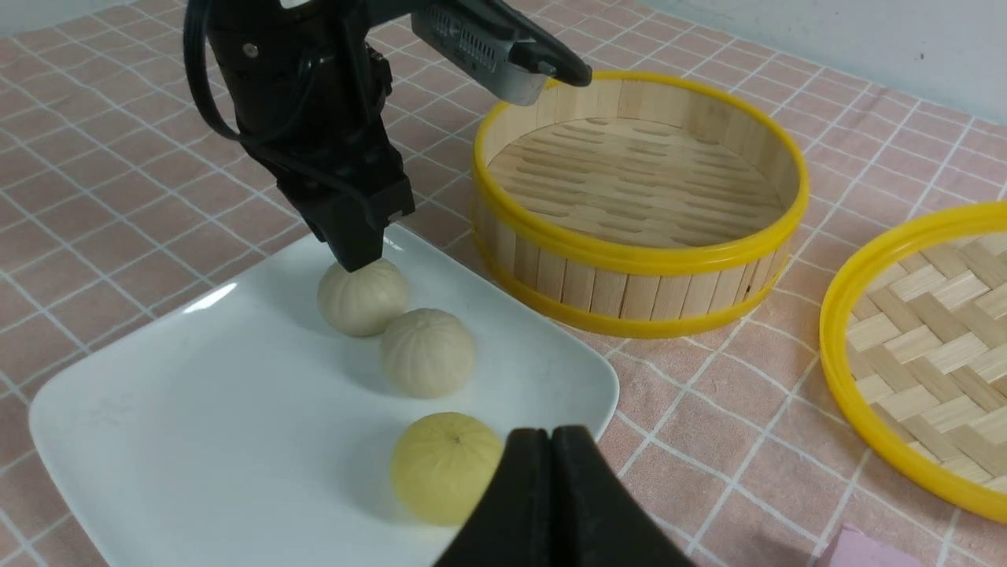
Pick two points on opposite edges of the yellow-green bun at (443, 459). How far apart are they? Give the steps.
Physical size ≈ 5.3 cm
Edge pixels: (414, 515), (468, 415)
Size in the image = √((468 - 414)² + (515 - 415)²) = 114 px
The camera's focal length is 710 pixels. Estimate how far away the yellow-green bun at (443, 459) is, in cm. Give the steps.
Distance = focal length × physical size / size in the image = 710 × 5.3 / 114 = 33.0 cm
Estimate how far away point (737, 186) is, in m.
0.51
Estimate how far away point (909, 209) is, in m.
0.56
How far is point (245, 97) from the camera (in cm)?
29.0
